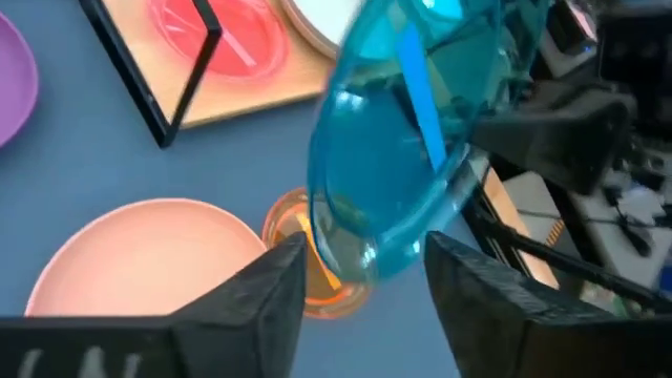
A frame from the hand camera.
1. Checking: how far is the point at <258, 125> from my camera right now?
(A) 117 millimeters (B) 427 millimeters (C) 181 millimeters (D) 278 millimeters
(B)
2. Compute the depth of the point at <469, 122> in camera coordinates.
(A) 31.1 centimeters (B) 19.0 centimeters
(B)
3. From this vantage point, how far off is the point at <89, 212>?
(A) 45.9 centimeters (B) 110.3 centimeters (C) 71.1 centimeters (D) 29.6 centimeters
(D)
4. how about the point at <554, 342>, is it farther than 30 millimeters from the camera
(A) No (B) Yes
(B)
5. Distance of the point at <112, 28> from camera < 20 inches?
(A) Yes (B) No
(A)
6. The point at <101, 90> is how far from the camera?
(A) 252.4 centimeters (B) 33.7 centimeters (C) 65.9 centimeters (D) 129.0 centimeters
(B)
